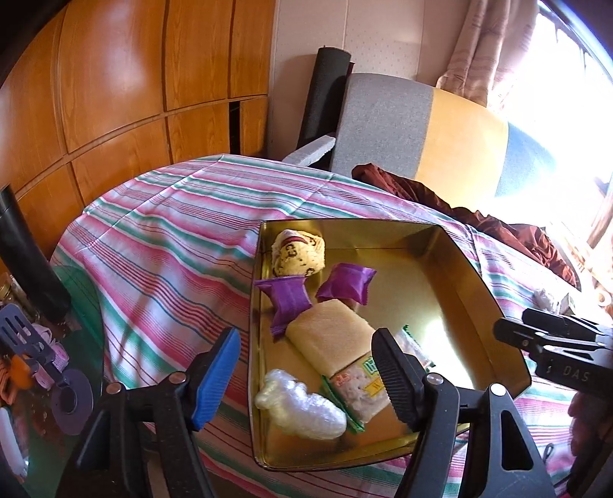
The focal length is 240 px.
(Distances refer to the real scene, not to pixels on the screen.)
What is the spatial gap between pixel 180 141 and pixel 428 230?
0.872 m

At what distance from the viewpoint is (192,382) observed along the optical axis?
0.070m

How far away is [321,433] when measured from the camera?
0.140 meters

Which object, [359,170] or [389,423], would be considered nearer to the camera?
[389,423]

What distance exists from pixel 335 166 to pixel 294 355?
0.945m

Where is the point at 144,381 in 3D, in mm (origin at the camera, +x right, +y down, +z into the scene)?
(-161, 114, 175)

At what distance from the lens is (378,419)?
17.3 cm

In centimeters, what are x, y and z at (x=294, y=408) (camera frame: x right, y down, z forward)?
(-0.8, 10.1, 14.6)

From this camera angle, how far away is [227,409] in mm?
173

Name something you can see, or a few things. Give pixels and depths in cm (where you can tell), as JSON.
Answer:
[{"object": "cushion", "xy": [422, 130], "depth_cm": 75.9}, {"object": "white plastic wad", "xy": [299, 406], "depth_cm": 14.8}, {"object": "gold tray", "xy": [422, 291], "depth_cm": 28.8}, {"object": "black cylinder", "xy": [27, 261]}, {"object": "patterned yellow roll", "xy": [297, 257], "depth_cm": 26.2}, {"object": "green-edged cracker packet", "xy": [364, 387], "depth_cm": 17.3}]

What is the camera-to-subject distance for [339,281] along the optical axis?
0.258m

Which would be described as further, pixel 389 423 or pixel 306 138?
pixel 306 138

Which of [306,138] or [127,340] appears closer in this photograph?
[127,340]

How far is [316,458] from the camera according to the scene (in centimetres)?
14.7

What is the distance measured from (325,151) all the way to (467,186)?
2.050ft

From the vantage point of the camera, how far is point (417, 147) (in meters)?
0.801

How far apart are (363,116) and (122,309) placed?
103.6 cm

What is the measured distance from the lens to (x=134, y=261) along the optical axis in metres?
0.294
